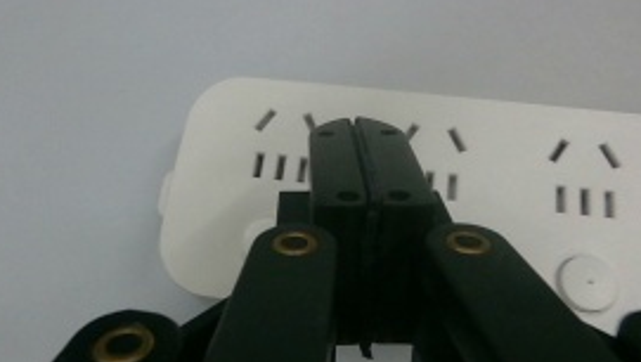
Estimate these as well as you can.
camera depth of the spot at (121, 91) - 8 inches
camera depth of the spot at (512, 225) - 5 inches
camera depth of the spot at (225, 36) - 8 inches
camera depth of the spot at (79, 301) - 7 inches
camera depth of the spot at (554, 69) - 7 inches
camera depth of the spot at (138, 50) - 8 inches
